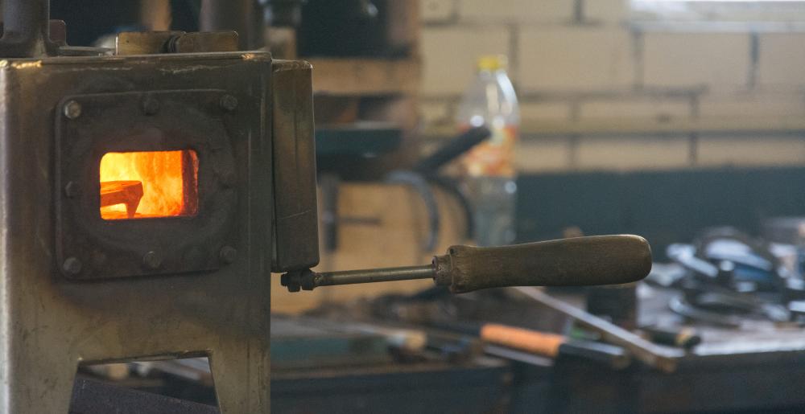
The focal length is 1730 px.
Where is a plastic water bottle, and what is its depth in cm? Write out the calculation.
Pixel: (492, 152)
Edge pixels: (490, 57), (493, 245)
Span in the image = sqrt((493 - 490)^2 + (245 - 57)^2) = 188 px
Physical span: about 29.3 cm
Distance from the camera = focal length * physical span / span in the image = 1730 * 29.3 / 188 = 269.6 cm
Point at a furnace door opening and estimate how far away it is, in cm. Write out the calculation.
Pixel: (149, 185)
Edge pixels: (101, 189), (197, 180)
Span in the image = sqrt((197 - 101)^2 + (189 - 180)^2) = 96 px
Physical span: about 6.4 cm
Distance from the camera = focal length * physical span / span in the image = 1730 * 6.4 / 96 = 115.3 cm
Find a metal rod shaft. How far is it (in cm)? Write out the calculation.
Pixel: (374, 276)
Edge pixels: (315, 280), (433, 271)
Span in the image = sqrt((433 - 315)^2 + (280 - 271)^2) = 118 px
Physical span: about 8.2 cm
Distance from the camera = focal length * physical span / span in the image = 1730 * 8.2 / 118 = 120.2 cm
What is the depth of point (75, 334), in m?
1.111
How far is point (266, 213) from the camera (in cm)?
116.4
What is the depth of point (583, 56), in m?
3.019
